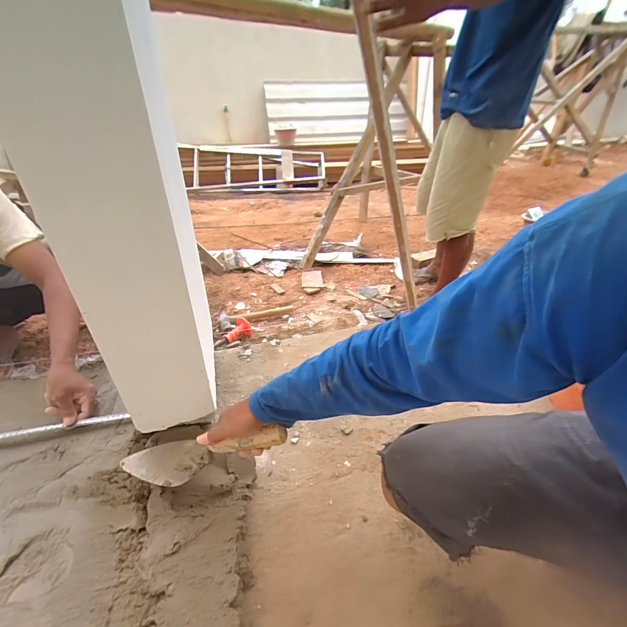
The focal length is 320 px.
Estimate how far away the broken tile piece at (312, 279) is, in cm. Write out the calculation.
Edges: (301, 279), (323, 279)
Actual size ≈ 12.1 cm
Size in the image = 323 - 301 = 22 px
Depth = focal length * actual size / size in the image = 320 * 12.1 / 22 = 176.0 cm
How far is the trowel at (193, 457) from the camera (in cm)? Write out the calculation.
Edges: (120, 467), (287, 433)
Actual size ≈ 27.7 cm
Size in the image = sqrt((287 - 120)^2 + (467 - 433)^2) = 170 px
Depth = focal length * actual size / size in the image = 320 * 27.7 / 170 = 52.1 cm
